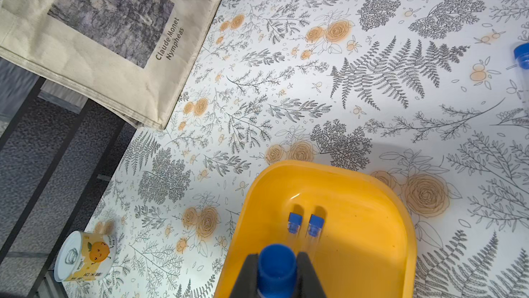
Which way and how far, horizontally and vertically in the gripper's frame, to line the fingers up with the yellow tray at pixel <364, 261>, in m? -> right: 0.089 m and down: 0.127 m
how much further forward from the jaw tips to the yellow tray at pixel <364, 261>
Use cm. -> ~9.7 cm
